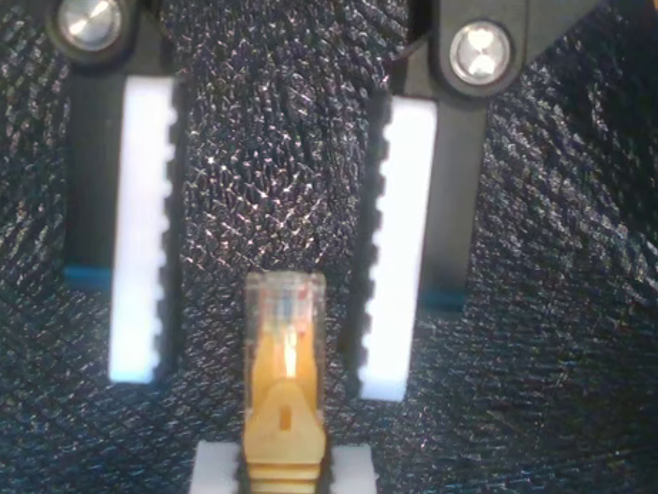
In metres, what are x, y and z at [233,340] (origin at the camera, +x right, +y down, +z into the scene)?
(-0.049, 0.048, 0.446)

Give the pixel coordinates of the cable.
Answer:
[281,421]

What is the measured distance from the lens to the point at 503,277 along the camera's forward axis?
0.47 metres

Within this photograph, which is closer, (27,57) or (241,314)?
(241,314)

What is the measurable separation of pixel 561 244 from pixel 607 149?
6.5 cm

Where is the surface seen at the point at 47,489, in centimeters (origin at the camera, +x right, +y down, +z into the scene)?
(-13.6, 11.7, 41.3)

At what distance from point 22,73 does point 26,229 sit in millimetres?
93

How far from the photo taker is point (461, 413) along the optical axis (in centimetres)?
44.2

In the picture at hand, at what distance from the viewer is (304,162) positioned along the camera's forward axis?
1.590ft

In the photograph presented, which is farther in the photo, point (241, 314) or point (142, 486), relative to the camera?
point (241, 314)

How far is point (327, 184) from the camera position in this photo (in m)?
0.48

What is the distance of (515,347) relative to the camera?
1.497 ft

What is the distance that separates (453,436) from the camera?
437mm

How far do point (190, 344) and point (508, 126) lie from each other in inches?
8.50

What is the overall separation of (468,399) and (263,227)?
0.14 meters

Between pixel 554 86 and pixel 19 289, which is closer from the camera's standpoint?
pixel 19 289

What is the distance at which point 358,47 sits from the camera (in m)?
0.51

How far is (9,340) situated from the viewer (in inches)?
17.20
